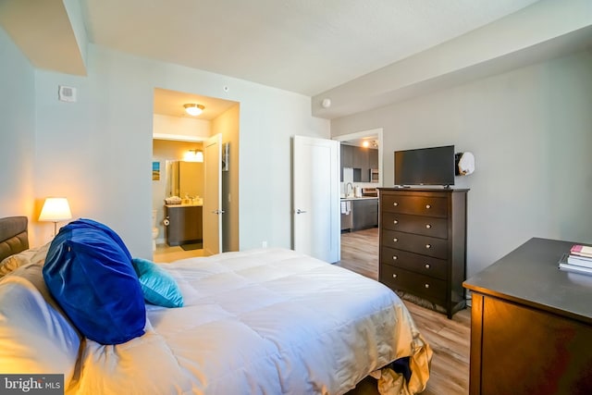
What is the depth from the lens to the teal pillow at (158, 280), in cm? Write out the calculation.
Edge pixels: (132, 259), (182, 306)
Real size across the view ≈ 37.1 cm
Size in pixels = √((182 - 132)² + (306 - 259)²) = 69 px
Focal length ≈ 270 px
Depth = focal length × real size / size in pixels = 270 × 37.1 / 69 = 145.2 cm
